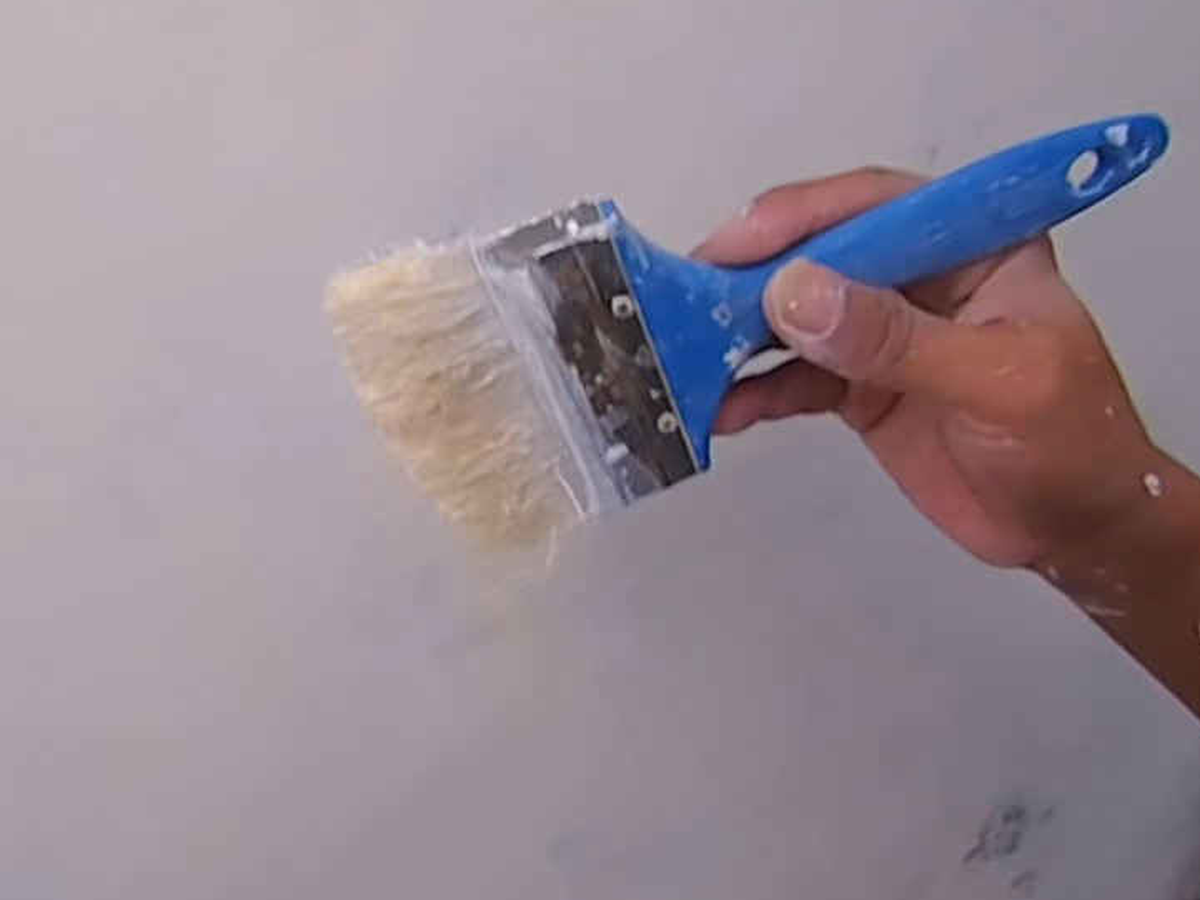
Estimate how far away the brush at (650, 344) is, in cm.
23.3
